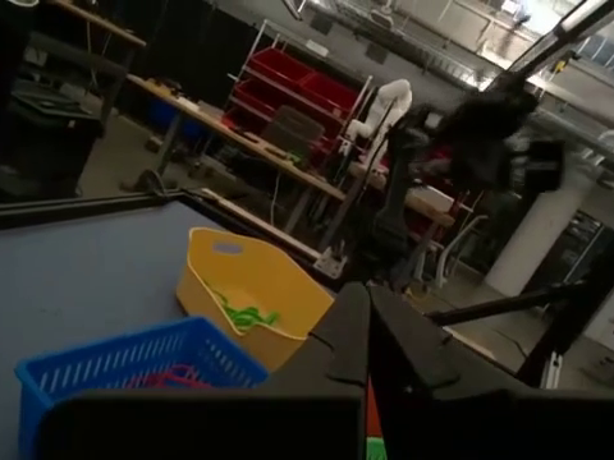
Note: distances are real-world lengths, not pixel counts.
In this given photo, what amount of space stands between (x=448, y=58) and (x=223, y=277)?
4482 mm

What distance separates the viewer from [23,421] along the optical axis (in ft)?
0.79

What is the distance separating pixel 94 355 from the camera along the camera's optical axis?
0.931 feet

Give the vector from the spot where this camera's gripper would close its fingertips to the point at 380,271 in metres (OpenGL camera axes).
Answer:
(0.121, -0.057, -0.654)

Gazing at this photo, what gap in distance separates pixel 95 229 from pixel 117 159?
3415mm

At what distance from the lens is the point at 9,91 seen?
1667 mm

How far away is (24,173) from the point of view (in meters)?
2.20

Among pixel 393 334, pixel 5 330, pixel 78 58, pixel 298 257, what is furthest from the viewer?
pixel 78 58

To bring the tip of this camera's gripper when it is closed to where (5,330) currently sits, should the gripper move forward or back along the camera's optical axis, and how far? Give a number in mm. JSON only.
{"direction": "forward", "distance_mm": 222}

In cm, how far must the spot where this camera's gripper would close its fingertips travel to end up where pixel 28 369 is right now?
23.0

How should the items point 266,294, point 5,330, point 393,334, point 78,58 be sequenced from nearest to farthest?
1. point 393,334
2. point 5,330
3. point 266,294
4. point 78,58

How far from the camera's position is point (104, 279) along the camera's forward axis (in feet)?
1.50

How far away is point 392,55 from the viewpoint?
14.505 feet

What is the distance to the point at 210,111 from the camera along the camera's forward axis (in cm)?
320.1

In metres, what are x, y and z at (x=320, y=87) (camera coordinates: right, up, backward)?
(0.126, 1.278, -3.717)

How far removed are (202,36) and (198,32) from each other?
0.163 feet

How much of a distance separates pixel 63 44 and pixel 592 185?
5.24 m

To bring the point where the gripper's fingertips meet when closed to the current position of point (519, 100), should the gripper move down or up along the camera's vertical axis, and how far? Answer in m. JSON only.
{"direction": "up", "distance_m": 0.188}

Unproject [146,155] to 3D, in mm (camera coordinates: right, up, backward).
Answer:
(-1545, 723, -4100)

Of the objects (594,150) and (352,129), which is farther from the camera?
(594,150)

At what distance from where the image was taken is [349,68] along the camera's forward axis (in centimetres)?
401.7

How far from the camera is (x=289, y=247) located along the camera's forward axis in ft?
2.76

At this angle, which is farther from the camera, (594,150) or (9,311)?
(594,150)

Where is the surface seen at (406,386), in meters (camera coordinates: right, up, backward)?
(0.017, -0.027, -0.069)

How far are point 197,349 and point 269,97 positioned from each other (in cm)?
364.2

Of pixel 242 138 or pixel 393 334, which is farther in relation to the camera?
pixel 242 138

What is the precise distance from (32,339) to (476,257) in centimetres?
486.7
